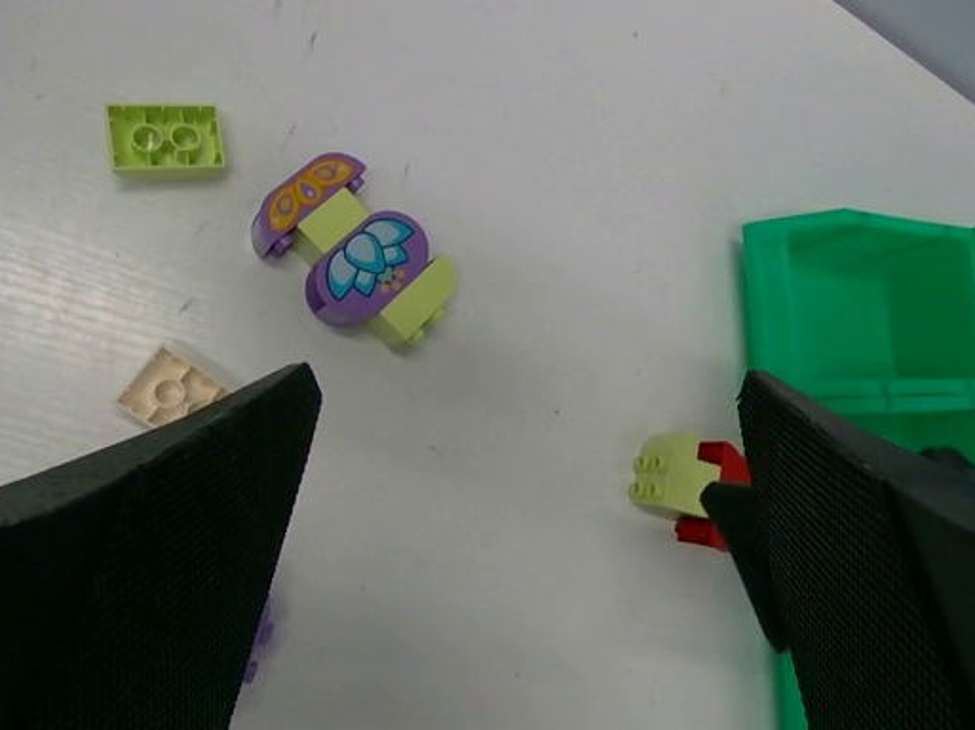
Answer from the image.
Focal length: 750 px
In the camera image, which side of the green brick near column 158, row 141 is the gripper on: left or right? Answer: right
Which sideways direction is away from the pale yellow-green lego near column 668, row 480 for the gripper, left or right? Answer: left
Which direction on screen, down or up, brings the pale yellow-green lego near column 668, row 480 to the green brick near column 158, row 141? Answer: up
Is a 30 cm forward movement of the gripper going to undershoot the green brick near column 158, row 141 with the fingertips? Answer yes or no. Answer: No
